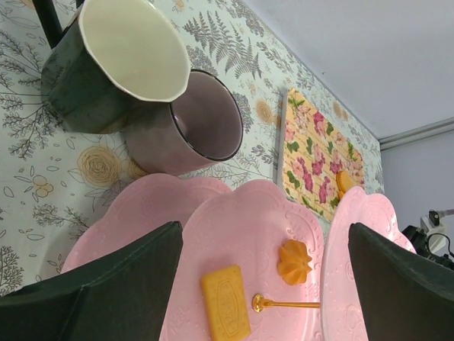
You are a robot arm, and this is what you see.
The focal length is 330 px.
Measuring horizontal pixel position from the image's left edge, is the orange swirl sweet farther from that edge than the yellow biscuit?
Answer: yes
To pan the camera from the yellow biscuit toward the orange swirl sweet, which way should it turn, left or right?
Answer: right
